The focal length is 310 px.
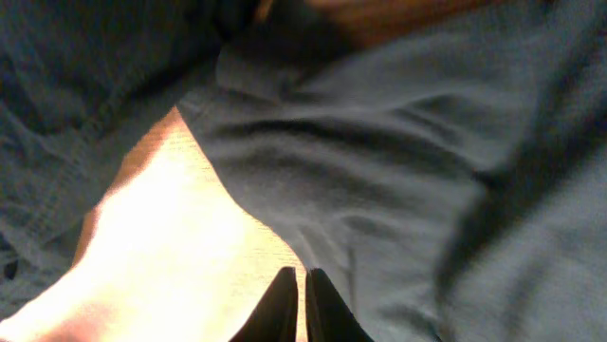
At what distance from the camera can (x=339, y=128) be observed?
127 millimetres

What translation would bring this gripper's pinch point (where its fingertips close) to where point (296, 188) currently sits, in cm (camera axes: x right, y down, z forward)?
(-0.2, -2.7, 4.2)

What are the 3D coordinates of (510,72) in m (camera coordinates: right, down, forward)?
(0.068, -0.031, 0.098)

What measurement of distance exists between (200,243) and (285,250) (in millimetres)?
58

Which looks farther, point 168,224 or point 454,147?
point 168,224

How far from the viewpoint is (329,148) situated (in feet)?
0.42

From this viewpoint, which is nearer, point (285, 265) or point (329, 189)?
point (329, 189)

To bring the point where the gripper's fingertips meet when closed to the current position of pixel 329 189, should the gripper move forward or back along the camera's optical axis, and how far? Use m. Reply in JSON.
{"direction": "forward", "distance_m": 0.037}

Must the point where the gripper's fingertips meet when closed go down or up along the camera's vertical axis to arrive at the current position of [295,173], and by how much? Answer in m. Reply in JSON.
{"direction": "up", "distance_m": 0.033}

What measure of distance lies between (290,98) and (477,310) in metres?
0.11

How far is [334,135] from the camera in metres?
0.13

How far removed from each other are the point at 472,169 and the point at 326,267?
8.3cm

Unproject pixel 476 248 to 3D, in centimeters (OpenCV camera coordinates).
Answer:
(6.7, 3.0, 11.6)

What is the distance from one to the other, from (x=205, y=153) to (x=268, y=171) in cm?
3.9

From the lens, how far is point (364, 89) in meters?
0.12

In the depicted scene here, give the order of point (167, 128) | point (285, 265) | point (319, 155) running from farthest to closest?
point (285, 265) → point (167, 128) → point (319, 155)

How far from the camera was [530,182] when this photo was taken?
0.10 meters

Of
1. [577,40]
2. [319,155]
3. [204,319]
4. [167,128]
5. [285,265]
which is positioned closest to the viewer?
[577,40]

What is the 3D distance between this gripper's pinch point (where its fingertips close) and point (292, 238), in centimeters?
6.9

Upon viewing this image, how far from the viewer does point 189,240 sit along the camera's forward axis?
19.8 cm

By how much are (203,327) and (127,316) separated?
82mm

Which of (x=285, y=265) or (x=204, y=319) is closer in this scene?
(x=285, y=265)

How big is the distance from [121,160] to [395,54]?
0.540ft

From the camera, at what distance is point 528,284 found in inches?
4.32

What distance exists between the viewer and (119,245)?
226 mm

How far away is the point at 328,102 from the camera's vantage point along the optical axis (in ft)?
0.40

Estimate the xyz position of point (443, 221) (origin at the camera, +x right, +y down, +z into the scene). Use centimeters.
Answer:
(5.6, 2.0, 12.0)
